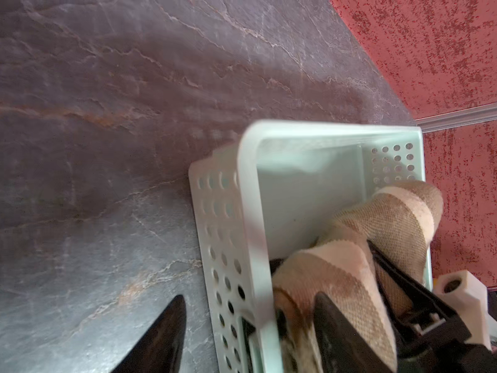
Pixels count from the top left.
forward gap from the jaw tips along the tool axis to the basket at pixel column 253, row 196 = 0.025 m.
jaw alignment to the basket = Right: 0.001 m, then up: 0.038 m.
